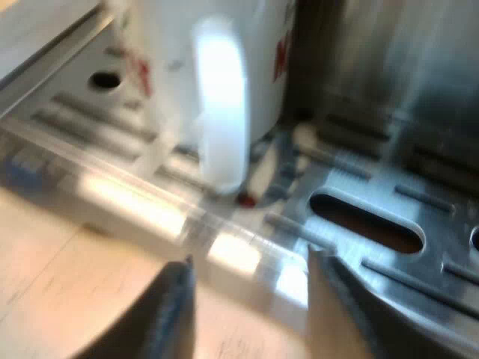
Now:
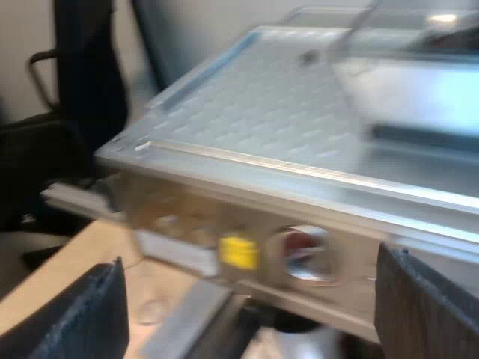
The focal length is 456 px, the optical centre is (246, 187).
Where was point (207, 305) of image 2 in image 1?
[51, 19]
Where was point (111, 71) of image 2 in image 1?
out of view
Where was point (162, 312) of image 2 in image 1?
out of view
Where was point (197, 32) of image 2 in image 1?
out of view
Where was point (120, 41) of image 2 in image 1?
out of view
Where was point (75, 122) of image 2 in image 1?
out of view
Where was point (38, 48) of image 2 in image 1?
out of view
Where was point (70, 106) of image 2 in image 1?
out of view
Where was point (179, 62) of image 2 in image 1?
out of view
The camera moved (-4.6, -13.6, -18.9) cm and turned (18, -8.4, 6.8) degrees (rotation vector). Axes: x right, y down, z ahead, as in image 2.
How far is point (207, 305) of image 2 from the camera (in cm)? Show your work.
In image 1: (51, 19)
Lens distortion: small
With the camera's turn undone = (51, 19) rotated by (-18, 8.4, -6.8) degrees = (126, 191)
Disparity in y = 191 - 305 = -114 px
Pixels from centre = 191 - 187 = 4 px
Depth = (focal length × move down - pixels from centre × move ahead) / disparity = (456 × (-13.6) - 4 × (-18.9)) / (-114) = (-6201.6 - (-75.6)) / (-114) = -6126 / (-114) = 53.7 cm
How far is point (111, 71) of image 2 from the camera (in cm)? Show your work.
In image 1: out of view, so can't triangulate
Depth ≈ 119.9 cm
